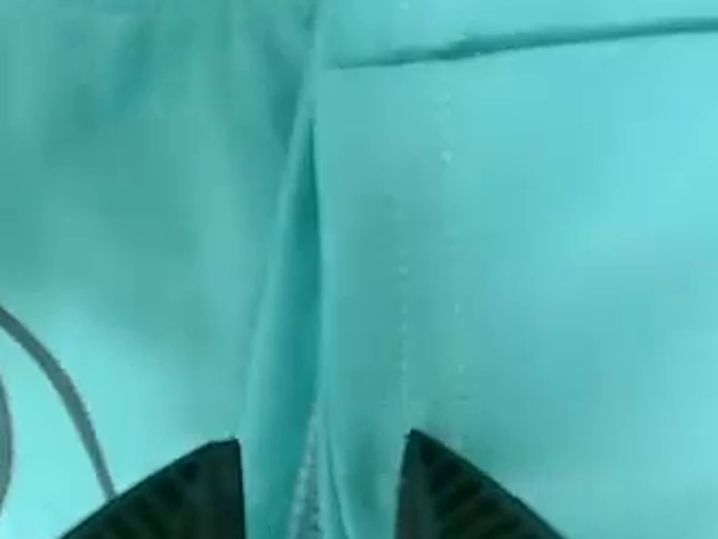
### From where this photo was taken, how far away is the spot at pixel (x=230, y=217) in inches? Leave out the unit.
5.3

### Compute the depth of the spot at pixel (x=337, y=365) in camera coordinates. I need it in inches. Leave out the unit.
5.1

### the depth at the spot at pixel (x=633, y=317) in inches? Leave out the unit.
4.9

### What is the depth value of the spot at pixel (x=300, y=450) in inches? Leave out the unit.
5.3

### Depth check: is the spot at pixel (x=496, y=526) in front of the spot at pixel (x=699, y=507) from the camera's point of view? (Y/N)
Y

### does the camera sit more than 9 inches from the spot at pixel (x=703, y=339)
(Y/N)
N

